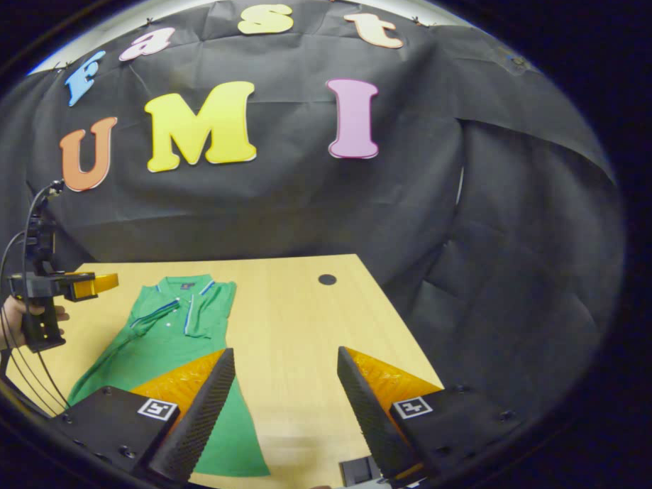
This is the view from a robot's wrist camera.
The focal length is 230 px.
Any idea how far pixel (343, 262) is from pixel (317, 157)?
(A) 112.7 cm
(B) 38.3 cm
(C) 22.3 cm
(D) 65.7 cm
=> (B)
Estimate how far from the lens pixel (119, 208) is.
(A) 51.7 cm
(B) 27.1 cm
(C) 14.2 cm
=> (A)
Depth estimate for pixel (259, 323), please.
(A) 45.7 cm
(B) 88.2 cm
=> (A)
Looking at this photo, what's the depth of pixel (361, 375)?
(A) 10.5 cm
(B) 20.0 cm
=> (A)
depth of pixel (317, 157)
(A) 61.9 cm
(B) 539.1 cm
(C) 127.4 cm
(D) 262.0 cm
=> (A)
